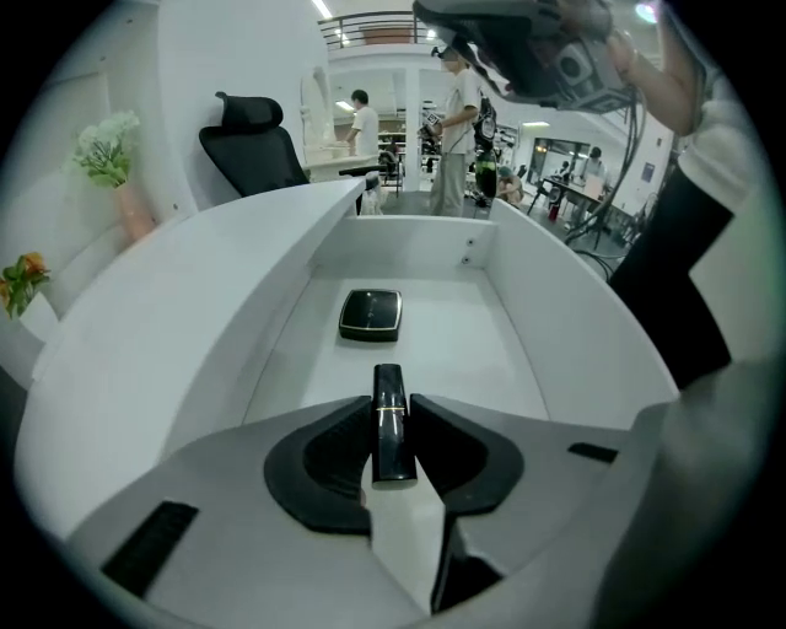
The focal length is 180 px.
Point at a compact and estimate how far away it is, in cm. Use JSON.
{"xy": [370, 312], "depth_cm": 19.6}
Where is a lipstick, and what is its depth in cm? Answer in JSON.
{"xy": [391, 430], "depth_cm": 9.9}
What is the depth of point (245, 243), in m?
0.090
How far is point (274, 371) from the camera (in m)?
0.164
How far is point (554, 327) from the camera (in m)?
0.136
